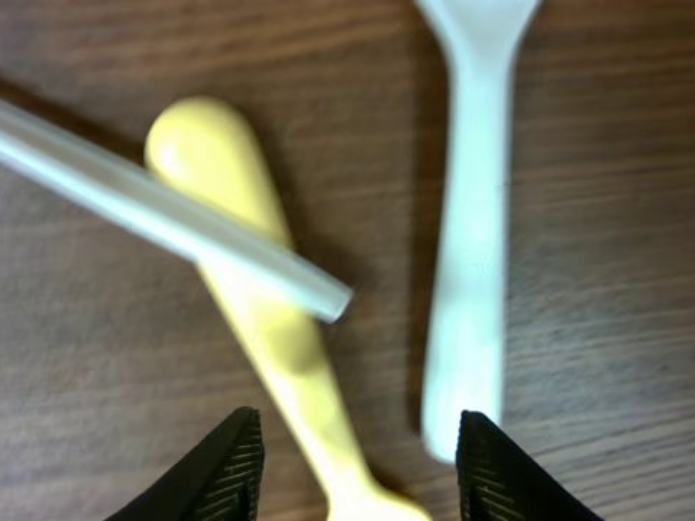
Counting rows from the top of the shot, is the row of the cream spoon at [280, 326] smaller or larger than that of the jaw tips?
Smaller
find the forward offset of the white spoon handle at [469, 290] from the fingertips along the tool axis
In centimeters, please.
3.3 cm
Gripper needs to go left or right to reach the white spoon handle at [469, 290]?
Right
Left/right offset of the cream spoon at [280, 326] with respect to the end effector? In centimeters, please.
Left: 1.8 cm
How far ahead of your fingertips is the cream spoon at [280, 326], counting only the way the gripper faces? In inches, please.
0.8 in
